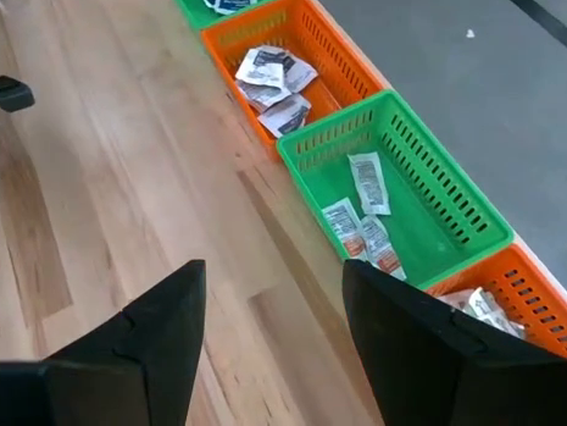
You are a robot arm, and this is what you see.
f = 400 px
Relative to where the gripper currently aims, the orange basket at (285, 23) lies 3.3 cm right and 9.0 cm up.
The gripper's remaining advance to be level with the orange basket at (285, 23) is 35.7 cm.
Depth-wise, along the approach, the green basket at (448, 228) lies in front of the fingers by 19.9 cm.
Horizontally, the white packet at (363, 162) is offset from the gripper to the right.
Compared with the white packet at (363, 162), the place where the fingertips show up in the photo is lower.
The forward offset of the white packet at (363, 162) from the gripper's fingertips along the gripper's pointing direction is 25.5 cm.
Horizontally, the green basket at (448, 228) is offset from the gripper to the right.
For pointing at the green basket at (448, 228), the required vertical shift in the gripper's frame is down.
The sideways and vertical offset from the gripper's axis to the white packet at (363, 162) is 9.9 cm right and 3.3 cm down.
